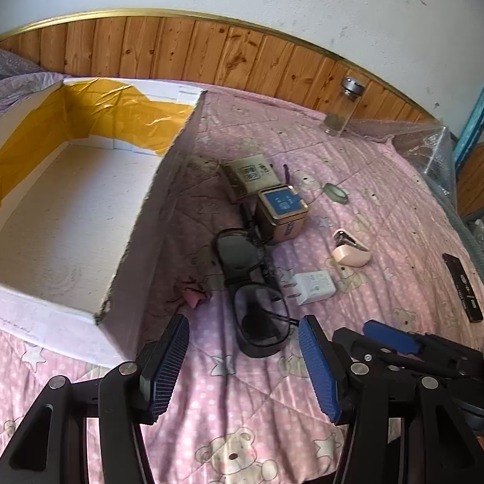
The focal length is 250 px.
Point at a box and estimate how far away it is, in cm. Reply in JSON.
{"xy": [280, 212], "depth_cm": 27.4}
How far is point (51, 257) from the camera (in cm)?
20.8
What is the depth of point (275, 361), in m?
0.218
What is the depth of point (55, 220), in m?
0.233
